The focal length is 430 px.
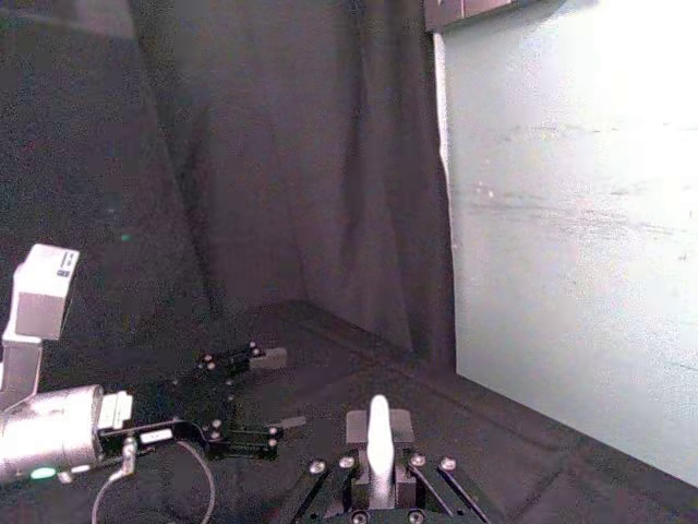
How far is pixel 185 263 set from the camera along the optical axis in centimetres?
76.8

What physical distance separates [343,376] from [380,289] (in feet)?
1.20

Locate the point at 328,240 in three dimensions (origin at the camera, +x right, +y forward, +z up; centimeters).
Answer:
(-4.0, 87.5, 4.4)

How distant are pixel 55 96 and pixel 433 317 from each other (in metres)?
0.76

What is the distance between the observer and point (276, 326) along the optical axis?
0.76m

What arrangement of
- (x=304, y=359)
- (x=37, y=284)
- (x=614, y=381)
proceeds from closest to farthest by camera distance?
(x=37, y=284), (x=304, y=359), (x=614, y=381)

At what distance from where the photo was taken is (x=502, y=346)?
34.33 inches

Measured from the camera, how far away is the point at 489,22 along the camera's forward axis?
0.72m

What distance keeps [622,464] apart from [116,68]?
2.630 ft

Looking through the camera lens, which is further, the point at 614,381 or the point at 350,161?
the point at 350,161

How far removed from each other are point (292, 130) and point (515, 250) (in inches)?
18.33

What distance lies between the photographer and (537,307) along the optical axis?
78.4 cm

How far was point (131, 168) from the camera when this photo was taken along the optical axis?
26.97 inches

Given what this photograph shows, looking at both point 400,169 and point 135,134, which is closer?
point 135,134

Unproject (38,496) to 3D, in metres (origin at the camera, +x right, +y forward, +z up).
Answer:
(-0.310, 0.427, -0.234)

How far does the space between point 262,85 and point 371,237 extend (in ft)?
1.17

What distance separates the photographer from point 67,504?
16.26 inches

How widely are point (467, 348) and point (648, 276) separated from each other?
40.7 cm

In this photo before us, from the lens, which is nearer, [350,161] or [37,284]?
[37,284]

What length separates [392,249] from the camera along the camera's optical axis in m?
0.91

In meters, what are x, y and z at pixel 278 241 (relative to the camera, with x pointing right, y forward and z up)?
(-0.137, 0.843, 0.041)

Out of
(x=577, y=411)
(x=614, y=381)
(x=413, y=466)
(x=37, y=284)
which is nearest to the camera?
(x=413, y=466)

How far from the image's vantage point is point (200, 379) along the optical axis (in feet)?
1.18
